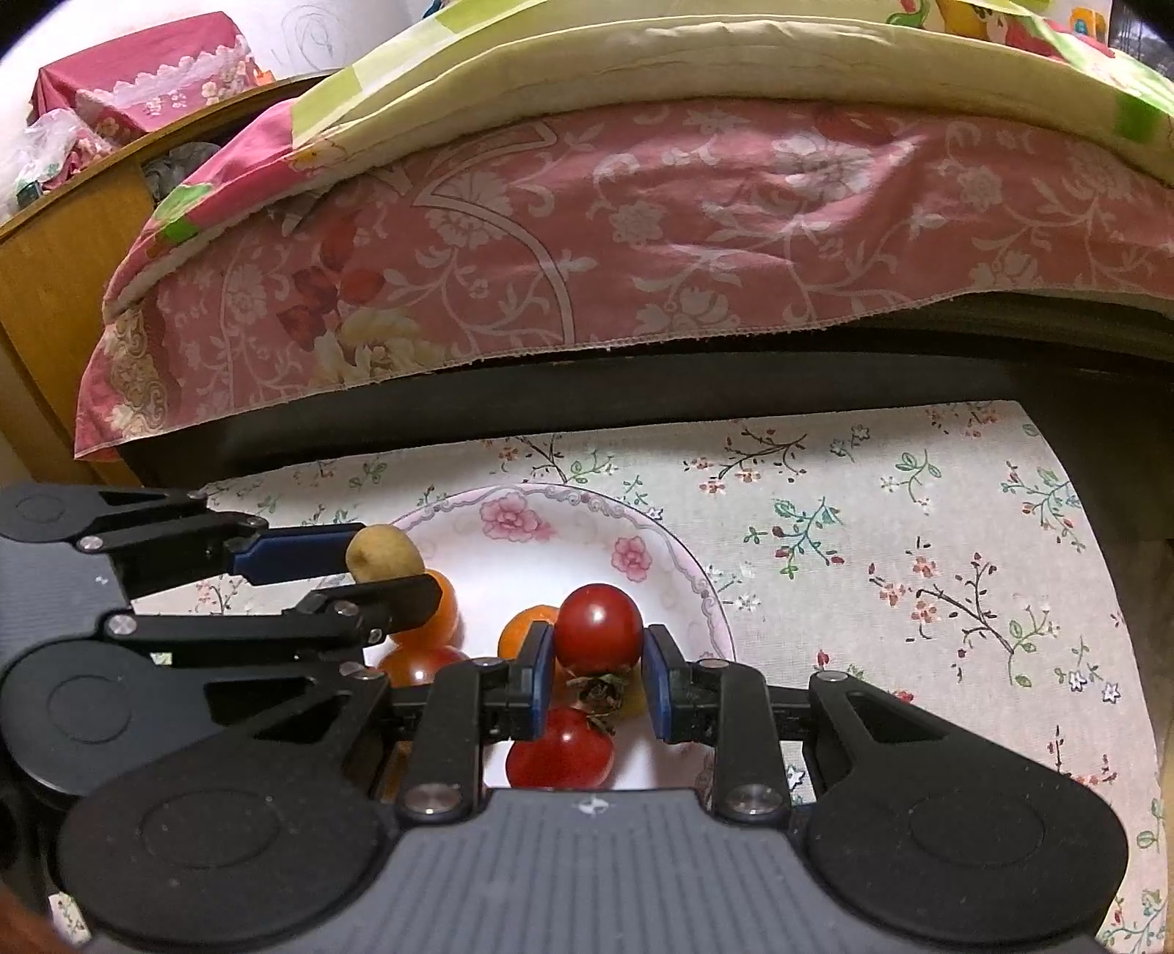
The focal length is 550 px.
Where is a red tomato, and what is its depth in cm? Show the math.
Location: (599, 627)
Opposite edges: (598, 583), (598, 674)
Apparent size = 674 - 583 = 91 px
True size ≈ 2.3 cm
Distance from the camera = focal length * true size / apparent size = 550 * 2.3 / 91 = 13.9 cm
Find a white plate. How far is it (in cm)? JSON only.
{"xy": [513, 529], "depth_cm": 22.6}
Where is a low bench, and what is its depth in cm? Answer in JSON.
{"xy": [916, 529], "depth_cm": 19.6}
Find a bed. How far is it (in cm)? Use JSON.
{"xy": [660, 396], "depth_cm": 25.9}
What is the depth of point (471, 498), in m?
0.227
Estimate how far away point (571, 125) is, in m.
0.202
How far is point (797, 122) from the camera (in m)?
0.176
